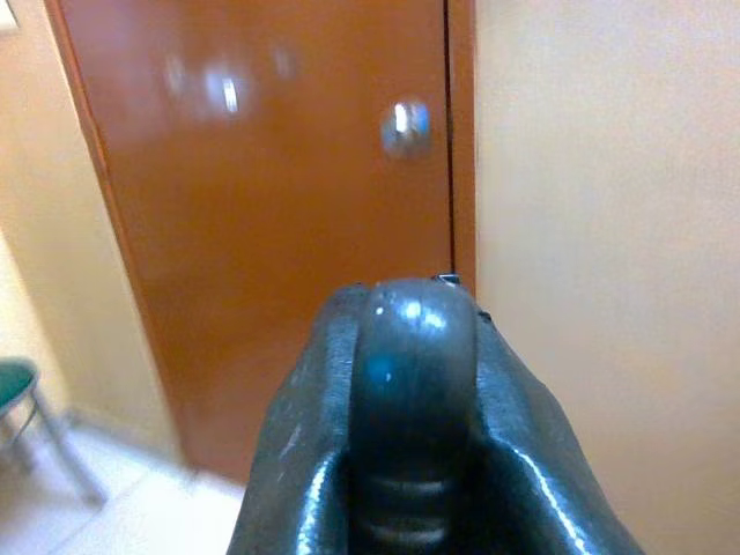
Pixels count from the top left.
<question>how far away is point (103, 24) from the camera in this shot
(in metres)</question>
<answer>0.889 metres, roughly.</answer>
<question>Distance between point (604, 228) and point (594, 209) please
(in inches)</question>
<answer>Looks like 1.0 inches.</answer>
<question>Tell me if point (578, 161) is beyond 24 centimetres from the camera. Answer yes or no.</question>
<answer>yes</answer>
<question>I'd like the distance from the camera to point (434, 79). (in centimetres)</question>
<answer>Close to 62.0 centimetres.</answer>
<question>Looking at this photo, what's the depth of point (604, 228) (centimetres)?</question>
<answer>58.9 centimetres.</answer>
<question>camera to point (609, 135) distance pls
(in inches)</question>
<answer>It's about 21.7 inches away.</answer>
